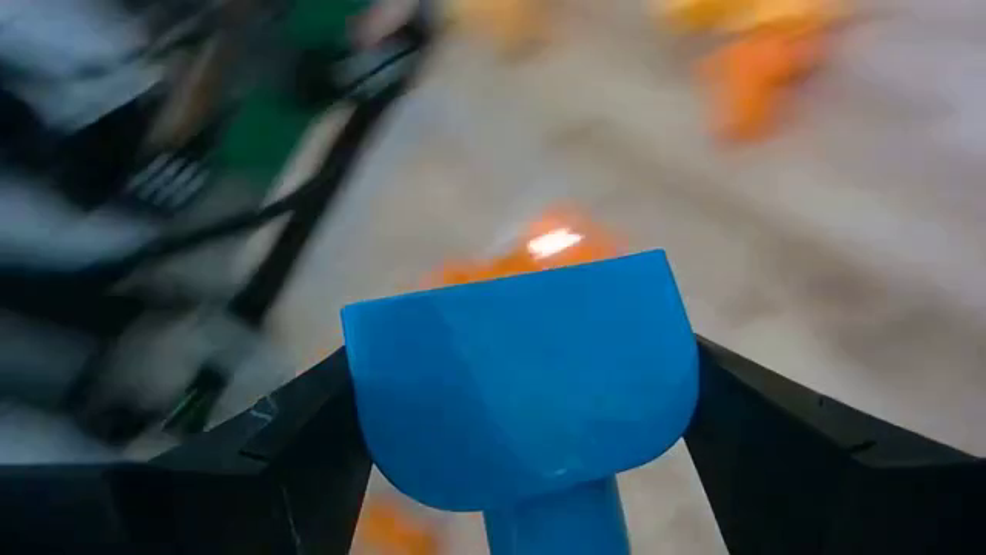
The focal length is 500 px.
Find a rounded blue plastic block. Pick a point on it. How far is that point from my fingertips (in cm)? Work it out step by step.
Where the fingertips would meet: pixel (539, 358), depth ≈ 10.9 cm
Rounded blue plastic block: pixel (526, 372), depth ≈ 8.2 cm
Forward = object depth − fingertip depth = 8.2 − 10.9 = -2.7 cm
Right of the fingertips ≈ -0.5 cm
Down from the fingertips ≈ -0.2 cm
Distance = √(forward² + right² + down²) = √((-2.7)² + (-0.5)² + (-0.2)²) = 2.8 cm
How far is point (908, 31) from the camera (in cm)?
29.1
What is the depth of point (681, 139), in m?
0.368
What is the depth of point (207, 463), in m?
0.056
